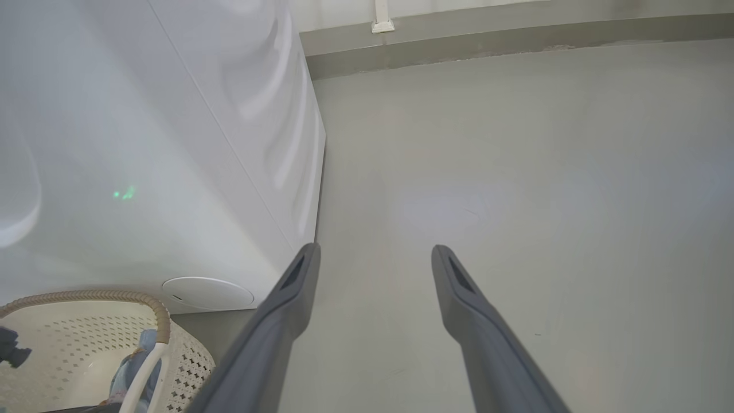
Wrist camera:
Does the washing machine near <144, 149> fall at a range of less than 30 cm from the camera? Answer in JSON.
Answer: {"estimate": true}
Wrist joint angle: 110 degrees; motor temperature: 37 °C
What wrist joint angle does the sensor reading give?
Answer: The wrist joint angle is 110 degrees.
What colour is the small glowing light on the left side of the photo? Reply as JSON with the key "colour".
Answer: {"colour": "green"}
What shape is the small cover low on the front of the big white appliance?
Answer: Oval
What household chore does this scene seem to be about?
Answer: Doing laundry
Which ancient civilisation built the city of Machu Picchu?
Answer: The Inca
